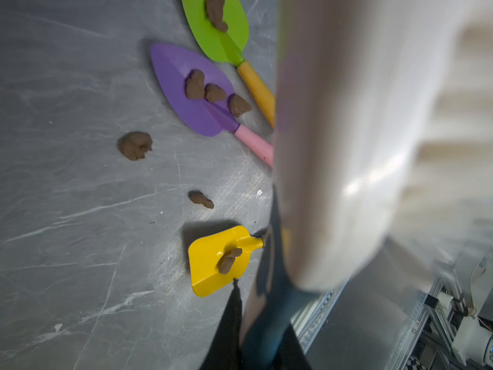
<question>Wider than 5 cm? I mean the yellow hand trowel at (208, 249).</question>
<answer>Yes</answer>
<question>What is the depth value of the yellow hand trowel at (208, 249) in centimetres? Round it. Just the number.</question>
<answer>25</answer>
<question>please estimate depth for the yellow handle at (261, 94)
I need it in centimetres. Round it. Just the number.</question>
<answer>25</answer>
